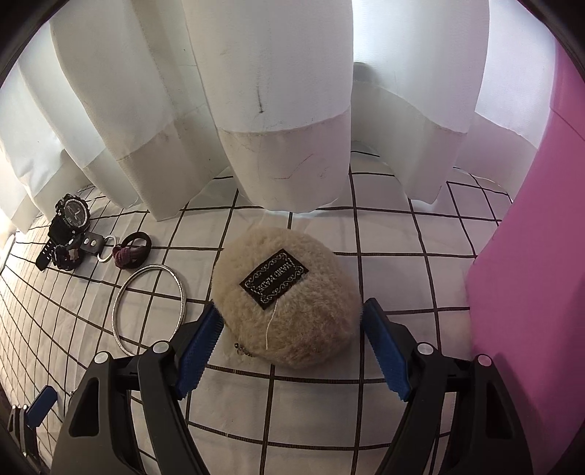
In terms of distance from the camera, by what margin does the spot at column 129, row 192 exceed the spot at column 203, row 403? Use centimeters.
by 8.8 centimetres
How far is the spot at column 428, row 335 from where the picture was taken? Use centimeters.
Close to 10.5 centimetres.
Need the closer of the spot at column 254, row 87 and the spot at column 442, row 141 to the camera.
The spot at column 254, row 87 is closest.
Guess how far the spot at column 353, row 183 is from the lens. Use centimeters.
17.1 centimetres or so.
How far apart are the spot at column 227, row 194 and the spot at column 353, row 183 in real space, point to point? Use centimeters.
~10.4 centimetres
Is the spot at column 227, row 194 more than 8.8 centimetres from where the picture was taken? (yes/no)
yes
